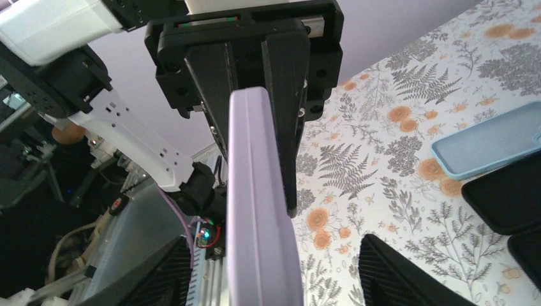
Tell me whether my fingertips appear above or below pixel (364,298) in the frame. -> above
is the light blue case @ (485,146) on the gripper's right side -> yep
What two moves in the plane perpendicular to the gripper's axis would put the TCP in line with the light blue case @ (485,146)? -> right by 0.289 m, then down by 0.080 m
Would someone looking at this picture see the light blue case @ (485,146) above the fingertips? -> yep
